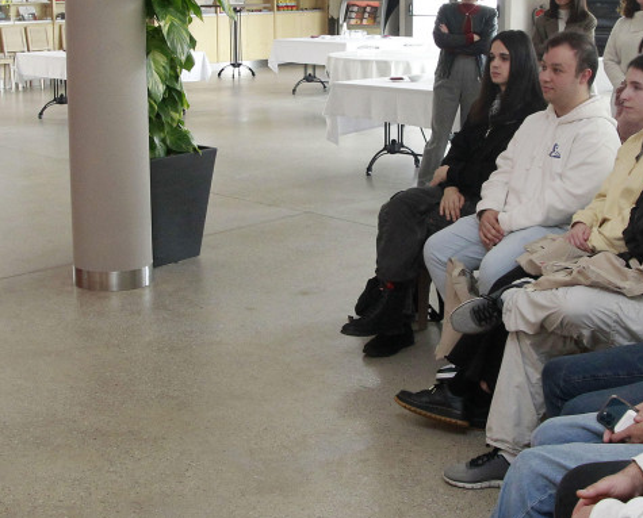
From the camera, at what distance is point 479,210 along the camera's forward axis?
3962 mm

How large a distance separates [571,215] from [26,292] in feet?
8.30

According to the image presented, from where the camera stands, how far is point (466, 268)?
3852mm

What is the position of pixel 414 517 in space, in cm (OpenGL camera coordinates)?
(25, -69, -295)

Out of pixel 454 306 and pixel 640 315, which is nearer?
pixel 640 315

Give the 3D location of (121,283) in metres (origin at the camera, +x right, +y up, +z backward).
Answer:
(-0.92, -0.11, -5.02)

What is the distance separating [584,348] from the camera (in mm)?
3026

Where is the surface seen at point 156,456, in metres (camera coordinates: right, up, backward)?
(-0.50, -0.59, -3.32)

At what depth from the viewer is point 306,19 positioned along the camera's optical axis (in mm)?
17426

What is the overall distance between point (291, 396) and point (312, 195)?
11.6ft

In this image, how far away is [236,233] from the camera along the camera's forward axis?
6.13m

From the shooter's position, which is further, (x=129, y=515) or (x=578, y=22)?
(x=578, y=22)

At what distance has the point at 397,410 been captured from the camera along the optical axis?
368cm

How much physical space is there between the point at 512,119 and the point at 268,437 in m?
1.66

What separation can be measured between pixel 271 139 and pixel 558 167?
6.02 m

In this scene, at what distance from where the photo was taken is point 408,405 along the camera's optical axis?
3.50 meters

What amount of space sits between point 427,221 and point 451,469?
1.34 metres

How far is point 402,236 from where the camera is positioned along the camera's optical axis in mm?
4199

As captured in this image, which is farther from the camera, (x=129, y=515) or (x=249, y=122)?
(x=249, y=122)

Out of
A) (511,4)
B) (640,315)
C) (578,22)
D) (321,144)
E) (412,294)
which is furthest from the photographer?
(511,4)

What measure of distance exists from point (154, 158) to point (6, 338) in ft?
4.23

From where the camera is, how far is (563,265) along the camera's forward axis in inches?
124

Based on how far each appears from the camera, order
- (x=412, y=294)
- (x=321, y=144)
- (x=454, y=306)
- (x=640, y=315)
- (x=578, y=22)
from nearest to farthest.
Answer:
(x=640, y=315) < (x=454, y=306) < (x=412, y=294) < (x=578, y=22) < (x=321, y=144)
